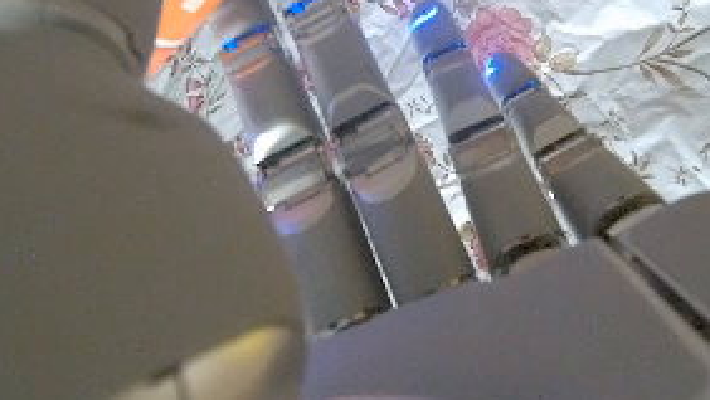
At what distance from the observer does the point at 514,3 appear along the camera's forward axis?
1.680 ft

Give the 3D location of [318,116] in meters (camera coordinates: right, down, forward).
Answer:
(-0.008, -0.019, 0.138)

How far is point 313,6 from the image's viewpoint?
137 mm

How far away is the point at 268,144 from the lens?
13.1 cm

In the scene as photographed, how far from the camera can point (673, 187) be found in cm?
44.0

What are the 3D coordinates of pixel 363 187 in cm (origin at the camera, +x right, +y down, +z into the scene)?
(0.3, -0.3, 11.9)

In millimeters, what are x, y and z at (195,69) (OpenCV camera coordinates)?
(-205, -161, 767)

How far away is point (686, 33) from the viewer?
43.9 centimetres

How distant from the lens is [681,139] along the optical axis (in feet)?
1.43

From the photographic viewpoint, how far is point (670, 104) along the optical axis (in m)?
0.44

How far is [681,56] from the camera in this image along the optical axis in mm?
441

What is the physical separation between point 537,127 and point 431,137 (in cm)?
44.6

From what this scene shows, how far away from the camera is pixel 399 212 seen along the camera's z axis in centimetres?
11.5

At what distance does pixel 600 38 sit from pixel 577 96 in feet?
0.17

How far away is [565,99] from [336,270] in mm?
445
